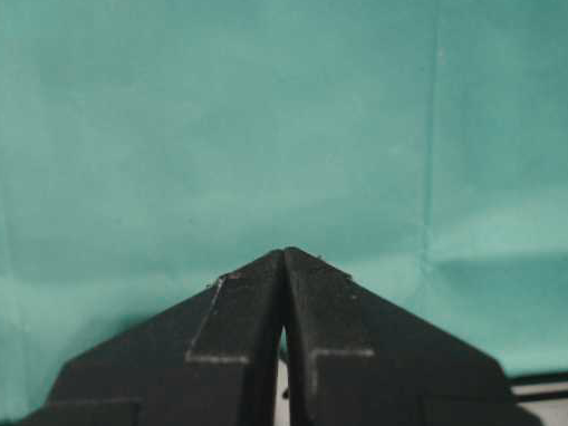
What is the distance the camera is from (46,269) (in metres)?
0.40

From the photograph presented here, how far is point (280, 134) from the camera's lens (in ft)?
1.29

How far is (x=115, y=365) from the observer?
8.6 cm

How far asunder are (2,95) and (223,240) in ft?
0.45

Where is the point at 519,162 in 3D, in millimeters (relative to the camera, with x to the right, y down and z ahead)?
(134, -29, 413)

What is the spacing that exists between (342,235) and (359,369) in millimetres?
332

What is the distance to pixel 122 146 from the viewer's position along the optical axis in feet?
1.27

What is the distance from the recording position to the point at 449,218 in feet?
1.37

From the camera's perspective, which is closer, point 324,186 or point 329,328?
point 329,328

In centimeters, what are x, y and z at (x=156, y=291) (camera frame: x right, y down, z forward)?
(-7.3, 4.5, 41.4)

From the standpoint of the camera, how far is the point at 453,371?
85mm

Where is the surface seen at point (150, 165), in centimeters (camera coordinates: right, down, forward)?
(-7.2, -2.5, 39.2)

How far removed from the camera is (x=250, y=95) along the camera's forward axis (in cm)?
38.6

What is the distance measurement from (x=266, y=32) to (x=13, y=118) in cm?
13.8

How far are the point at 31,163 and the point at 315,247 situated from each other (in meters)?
0.16

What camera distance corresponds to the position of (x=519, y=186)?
417mm

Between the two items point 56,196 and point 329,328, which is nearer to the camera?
point 329,328

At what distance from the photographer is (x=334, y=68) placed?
1.266ft

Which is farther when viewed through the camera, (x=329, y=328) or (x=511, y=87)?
(x=511, y=87)

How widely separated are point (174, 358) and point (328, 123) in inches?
12.46

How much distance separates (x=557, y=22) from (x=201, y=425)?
37.3 cm
